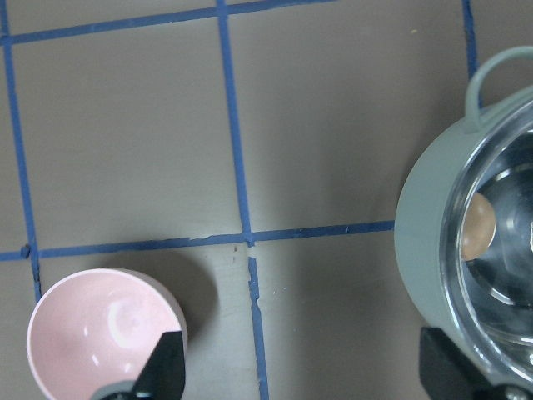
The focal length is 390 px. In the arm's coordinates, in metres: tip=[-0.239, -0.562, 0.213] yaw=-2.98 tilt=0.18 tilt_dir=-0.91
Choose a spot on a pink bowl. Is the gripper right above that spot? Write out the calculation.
Pink bowl: pixel (98, 322)
Going straight down, the gripper lands at: (304, 267)
Offset right in the image ≈ -0.216 m
Offset up in the image ≈ -0.054 m
Image right, in the arm's axes = (cos(yaw), sin(yaw)) = (cos(-2.98), sin(-2.98)) = (-0.987, -0.161)
Image up, in the arm's axes = (-sin(yaw), cos(yaw)) = (0.161, -0.987)
Move = offset right × image right + offset up × image up = -0.216 × (-0.987, -0.161) + (-0.054) × (0.161, -0.987) = (0.204, 0.088) m
Goal = tip + move = (-0.239, -0.562) + (0.204, 0.088) = (-0.035, -0.474) m
Length of the move = √(0.204² + 0.088²) = 0.222 m
Lined up (within 0.02 m)? 0.222 ≥ 0.02, so no
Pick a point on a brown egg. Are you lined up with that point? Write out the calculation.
Brown egg: pixel (480, 218)
Going straight down, the gripper lands at: (304, 267)
Offset right in the image ≈ 0.145 m
Offset up in the image ≈ 0.047 m
Image right, in the arm's axes = (cos(yaw), sin(yaw)) = (cos(-2.98), sin(-2.98)) = (-0.987, -0.161)
Image up, in the arm's axes = (-sin(yaw), cos(yaw)) = (0.161, -0.987)
Move = offset right × image right + offset up × image up = 0.145 × (-0.987, -0.161) + 0.047 × (0.161, -0.987) = (-0.136, -0.070) m
Goal = tip + move = (-0.239, -0.562) + (-0.136, -0.070) = (-0.375, -0.632) m
Length of the move = √((-0.136)² + (-0.070)²) = 0.153 m
Lined up (within 0.02 m)? 0.153 ≥ 0.02, so no
